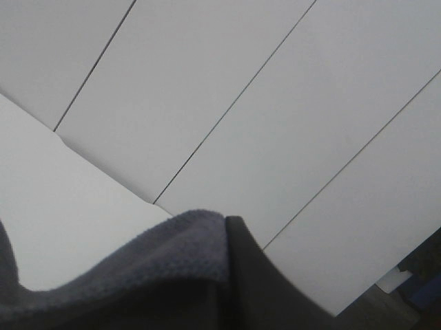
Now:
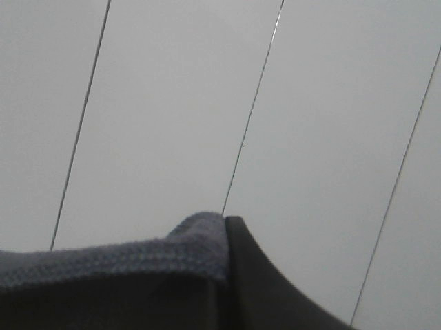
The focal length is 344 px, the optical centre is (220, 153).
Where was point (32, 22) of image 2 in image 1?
out of view
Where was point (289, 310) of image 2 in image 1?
on the gripper
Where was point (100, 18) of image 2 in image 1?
out of view
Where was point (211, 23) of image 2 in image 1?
out of view
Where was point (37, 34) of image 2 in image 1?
out of view
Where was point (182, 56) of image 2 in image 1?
out of view
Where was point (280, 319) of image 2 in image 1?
on the gripper
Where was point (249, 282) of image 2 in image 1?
on the gripper
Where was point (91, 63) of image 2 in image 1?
out of view
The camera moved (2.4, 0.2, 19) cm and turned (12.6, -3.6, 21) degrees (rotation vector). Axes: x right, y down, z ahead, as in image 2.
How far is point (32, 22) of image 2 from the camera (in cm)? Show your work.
Match in image 1: out of view, so can't triangulate
Depth ≈ 47.7 cm
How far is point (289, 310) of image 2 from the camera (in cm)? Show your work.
Match in image 1: it moves with the camera, so can't triangulate
Depth ≈ 6.6 cm
